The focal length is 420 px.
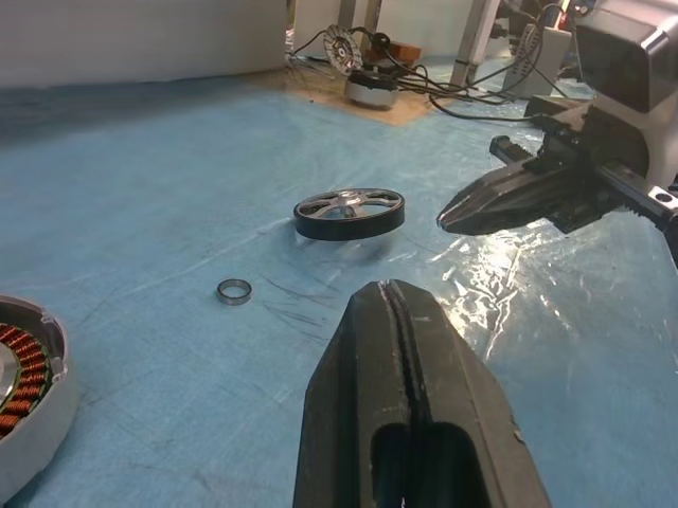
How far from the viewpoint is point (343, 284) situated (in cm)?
26.6

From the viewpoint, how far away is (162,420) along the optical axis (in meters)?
0.169

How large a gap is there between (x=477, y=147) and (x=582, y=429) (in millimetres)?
444

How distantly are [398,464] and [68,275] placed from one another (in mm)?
242

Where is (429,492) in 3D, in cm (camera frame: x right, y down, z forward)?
(1.3, 3.5, 6.1)

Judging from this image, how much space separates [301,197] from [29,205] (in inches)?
7.95

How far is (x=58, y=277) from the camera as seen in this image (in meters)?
0.234

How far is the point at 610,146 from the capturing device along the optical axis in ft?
0.682

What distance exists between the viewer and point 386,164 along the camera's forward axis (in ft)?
1.504

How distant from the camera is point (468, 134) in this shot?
0.618 m

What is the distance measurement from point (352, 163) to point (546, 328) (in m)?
0.266

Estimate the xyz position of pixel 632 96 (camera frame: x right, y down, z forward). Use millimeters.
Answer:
(135, -74, 192)

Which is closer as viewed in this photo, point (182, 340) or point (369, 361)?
point (369, 361)

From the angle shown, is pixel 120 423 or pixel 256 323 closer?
pixel 120 423

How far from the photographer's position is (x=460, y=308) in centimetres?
26.3

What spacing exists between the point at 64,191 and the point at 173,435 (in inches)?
9.77

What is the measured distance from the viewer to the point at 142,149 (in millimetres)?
409

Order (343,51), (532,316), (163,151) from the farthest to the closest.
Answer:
(343,51), (163,151), (532,316)

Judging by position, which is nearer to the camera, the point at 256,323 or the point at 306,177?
the point at 256,323

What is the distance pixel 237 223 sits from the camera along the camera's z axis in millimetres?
311

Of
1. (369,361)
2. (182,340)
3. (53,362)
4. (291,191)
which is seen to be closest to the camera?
(369,361)

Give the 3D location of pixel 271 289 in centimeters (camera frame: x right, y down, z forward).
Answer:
(-4.2, 2.0, 25.1)

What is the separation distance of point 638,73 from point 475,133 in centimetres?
46.8
